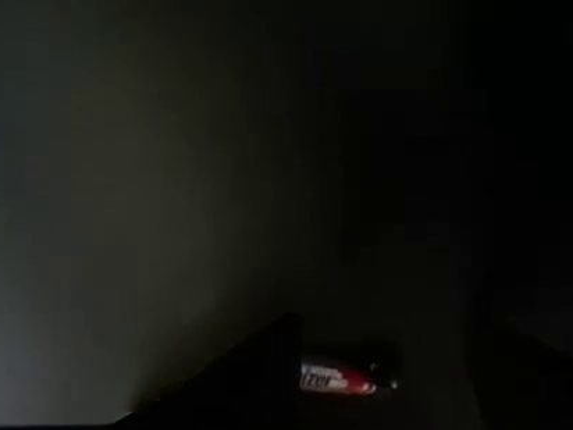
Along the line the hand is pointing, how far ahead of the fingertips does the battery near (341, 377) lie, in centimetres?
About 1.7cm
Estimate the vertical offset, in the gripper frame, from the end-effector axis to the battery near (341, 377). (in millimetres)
Down by 25mm
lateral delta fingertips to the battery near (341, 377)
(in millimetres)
Left by 10mm
